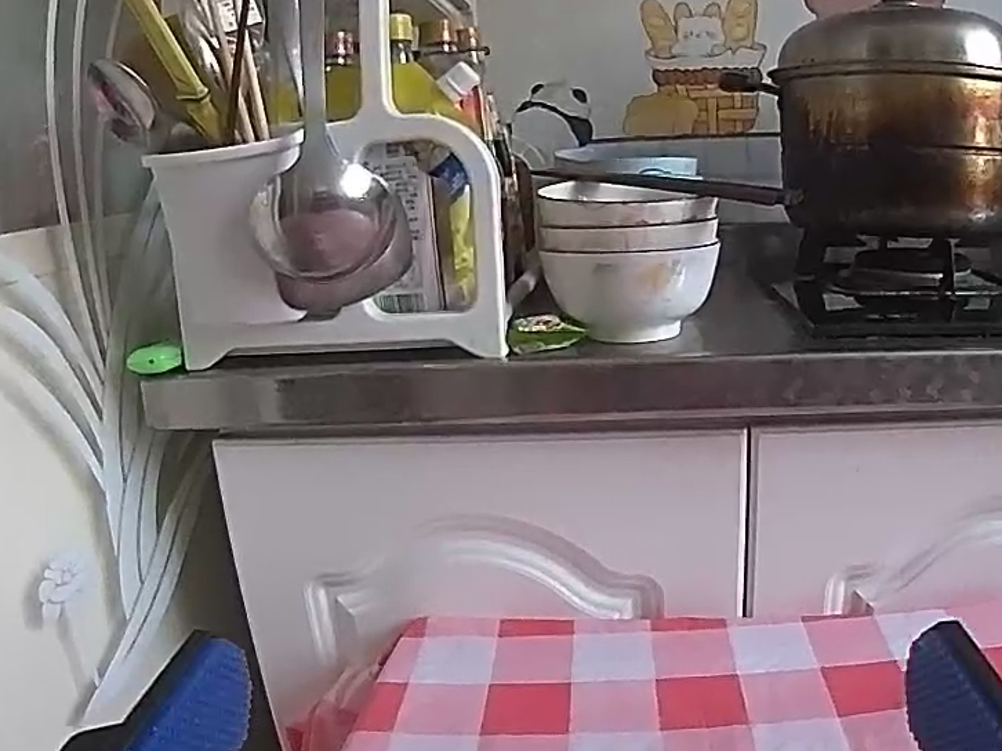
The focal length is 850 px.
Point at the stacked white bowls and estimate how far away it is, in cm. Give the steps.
Position in the image: (632, 264)
Opposite edges: (541, 258), (713, 272)
Size in the image = √((713 − 541)² + (272 − 258)²) = 173 px
Physical size ≈ 12.0 cm
Distance = focal length × physical size ÷ size in the image = 850 × 12.0 ÷ 173 = 59.0 cm
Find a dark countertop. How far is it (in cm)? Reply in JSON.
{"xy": [855, 373], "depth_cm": 53.9}
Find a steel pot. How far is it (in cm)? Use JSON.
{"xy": [901, 126], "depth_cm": 66.7}
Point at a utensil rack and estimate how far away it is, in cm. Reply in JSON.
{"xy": [220, 249], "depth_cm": 50.6}
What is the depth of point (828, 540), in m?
0.600
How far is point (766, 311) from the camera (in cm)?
68.3
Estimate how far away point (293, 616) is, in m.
0.647
